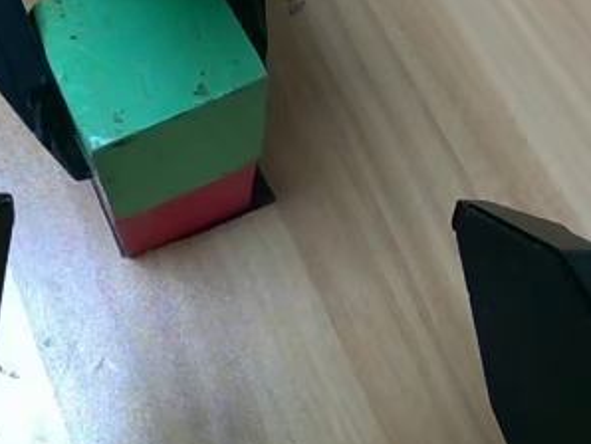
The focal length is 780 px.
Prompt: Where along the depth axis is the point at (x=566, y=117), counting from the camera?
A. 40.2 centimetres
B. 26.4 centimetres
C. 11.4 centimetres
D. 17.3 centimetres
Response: B. 26.4 centimetres

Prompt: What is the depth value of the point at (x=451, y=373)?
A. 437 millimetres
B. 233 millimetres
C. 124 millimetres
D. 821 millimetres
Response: B. 233 millimetres

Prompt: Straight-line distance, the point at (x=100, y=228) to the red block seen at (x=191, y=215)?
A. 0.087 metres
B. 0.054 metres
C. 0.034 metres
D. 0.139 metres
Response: C. 0.034 metres

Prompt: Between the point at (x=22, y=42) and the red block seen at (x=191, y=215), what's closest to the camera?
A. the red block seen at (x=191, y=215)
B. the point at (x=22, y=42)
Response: B. the point at (x=22, y=42)

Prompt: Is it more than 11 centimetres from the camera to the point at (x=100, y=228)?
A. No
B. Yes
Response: B. Yes

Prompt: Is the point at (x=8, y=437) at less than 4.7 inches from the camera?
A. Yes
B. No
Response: B. No

